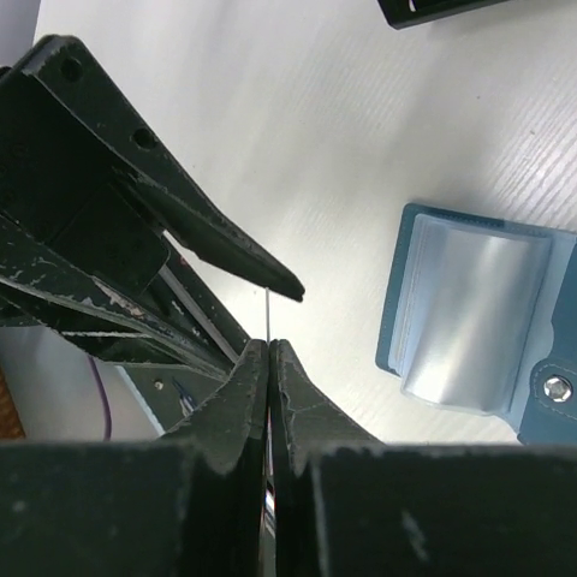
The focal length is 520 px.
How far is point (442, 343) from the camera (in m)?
0.270
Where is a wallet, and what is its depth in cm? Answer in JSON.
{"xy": [525, 309], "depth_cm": 25.1}
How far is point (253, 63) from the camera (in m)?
0.372
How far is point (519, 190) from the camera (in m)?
0.260
